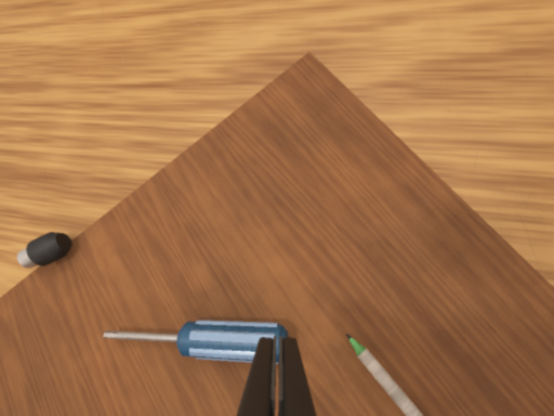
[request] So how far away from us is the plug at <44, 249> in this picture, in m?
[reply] 0.222 metres
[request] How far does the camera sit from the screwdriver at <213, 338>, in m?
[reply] 0.180 metres
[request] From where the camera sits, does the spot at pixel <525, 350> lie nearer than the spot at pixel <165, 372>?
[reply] Yep
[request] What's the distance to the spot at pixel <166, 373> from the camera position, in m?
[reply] 0.202 metres
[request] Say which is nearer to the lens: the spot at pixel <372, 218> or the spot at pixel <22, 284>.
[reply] The spot at pixel <372, 218>
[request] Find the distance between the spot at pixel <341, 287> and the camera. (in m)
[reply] 0.192 metres
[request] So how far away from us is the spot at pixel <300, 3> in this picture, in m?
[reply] 0.253 metres
